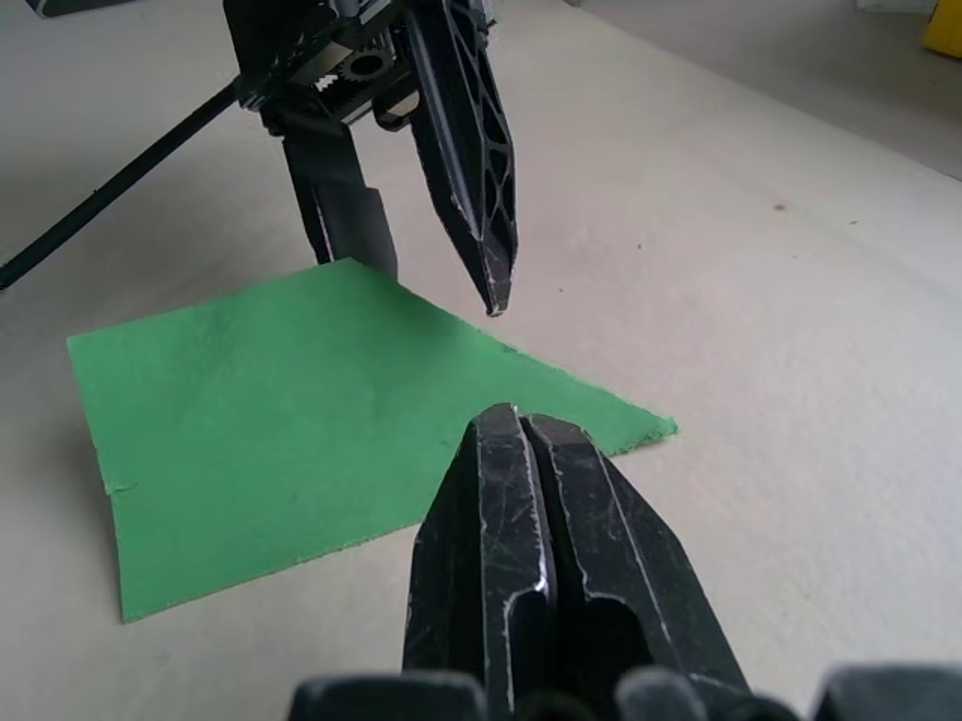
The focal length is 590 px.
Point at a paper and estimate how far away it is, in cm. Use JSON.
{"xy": [278, 421], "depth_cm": 15.4}
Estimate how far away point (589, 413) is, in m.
0.16
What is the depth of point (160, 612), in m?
0.14
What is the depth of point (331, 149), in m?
0.17
